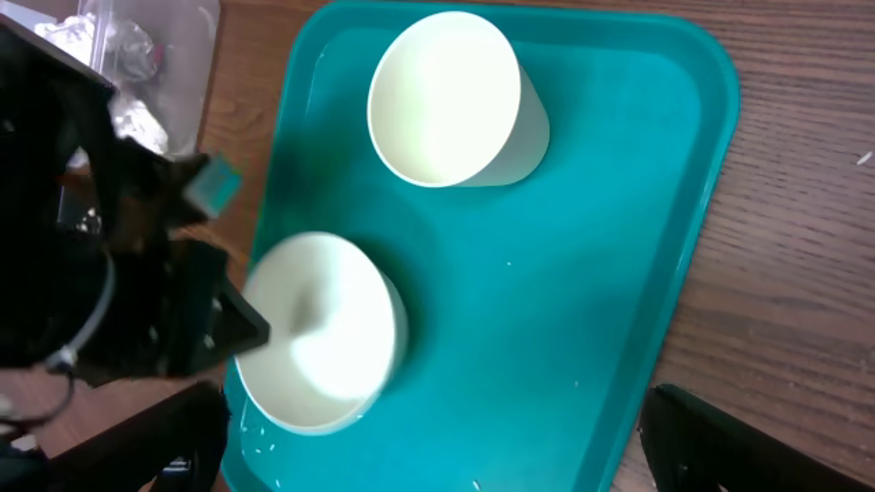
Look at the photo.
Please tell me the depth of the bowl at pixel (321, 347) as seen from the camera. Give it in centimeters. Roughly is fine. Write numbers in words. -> Thirty-one centimetres.
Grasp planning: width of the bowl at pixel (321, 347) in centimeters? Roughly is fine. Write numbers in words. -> Twelve centimetres.
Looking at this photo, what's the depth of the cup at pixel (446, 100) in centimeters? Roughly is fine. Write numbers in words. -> Twenty centimetres.
